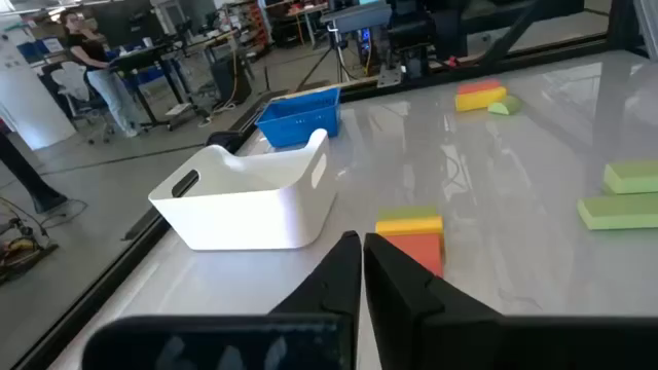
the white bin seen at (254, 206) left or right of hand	left
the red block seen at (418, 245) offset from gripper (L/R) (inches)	2.3 to the right
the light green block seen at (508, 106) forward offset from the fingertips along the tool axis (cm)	36.4
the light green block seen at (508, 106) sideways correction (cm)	22.7 to the right
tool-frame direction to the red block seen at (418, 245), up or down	down
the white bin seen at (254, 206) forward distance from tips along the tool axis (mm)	221
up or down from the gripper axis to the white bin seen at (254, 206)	down
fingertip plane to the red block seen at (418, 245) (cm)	13.9
